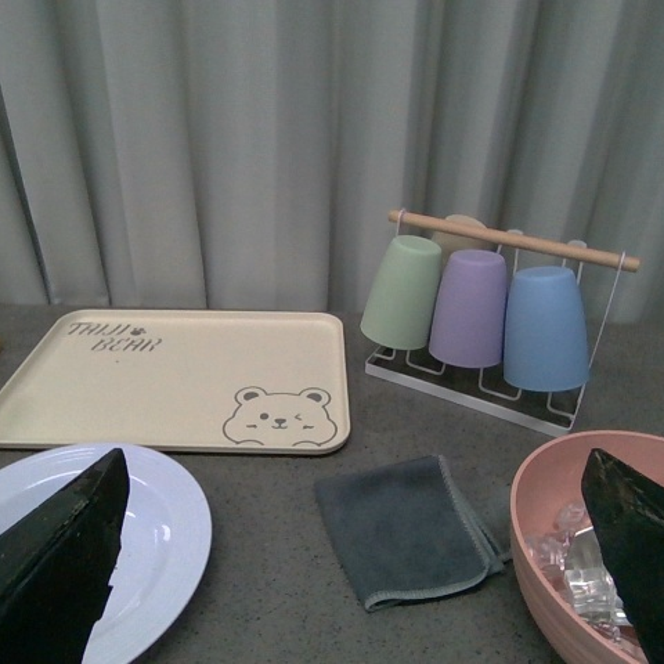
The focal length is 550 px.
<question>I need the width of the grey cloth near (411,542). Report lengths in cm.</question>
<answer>12.2</answer>
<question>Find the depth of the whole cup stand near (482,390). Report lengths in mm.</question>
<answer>620</answer>
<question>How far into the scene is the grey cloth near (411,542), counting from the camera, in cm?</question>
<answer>43.8</answer>
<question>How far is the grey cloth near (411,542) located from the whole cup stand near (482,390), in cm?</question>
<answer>23.9</answer>
